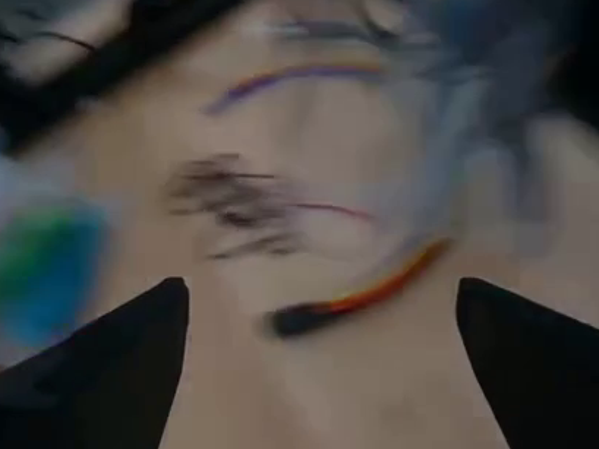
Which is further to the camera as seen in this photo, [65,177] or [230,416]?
[65,177]

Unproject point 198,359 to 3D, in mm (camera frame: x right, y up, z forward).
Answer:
(-67, -89, 315)

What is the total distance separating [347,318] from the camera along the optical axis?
0.297 meters

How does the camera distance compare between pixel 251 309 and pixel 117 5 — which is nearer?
pixel 251 309

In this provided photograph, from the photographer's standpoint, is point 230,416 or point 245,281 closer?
point 230,416

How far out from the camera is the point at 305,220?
1.121 feet

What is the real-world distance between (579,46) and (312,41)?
21.4 centimetres

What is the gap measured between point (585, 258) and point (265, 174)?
0.730 ft

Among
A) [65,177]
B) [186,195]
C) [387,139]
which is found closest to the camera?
[387,139]

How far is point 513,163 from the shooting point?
31.5 centimetres

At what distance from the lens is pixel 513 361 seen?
0.088 m

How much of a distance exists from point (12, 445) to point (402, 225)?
28.7 cm

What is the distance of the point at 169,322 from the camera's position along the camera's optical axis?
0.295 ft

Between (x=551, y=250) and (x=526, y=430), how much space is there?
22.4 centimetres

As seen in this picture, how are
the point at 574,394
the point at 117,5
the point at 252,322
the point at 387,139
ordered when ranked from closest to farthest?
the point at 574,394 → the point at 252,322 → the point at 387,139 → the point at 117,5

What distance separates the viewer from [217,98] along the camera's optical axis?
43.6 centimetres

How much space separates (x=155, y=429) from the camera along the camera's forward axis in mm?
87

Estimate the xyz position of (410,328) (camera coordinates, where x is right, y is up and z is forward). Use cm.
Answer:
(6.5, -6.1, 28.3)

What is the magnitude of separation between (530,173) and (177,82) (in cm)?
33.1

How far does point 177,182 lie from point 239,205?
69mm

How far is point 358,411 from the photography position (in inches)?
10.60

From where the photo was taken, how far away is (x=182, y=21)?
19.01 inches

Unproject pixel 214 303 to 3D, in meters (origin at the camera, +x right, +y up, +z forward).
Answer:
(-0.060, -0.055, 0.331)
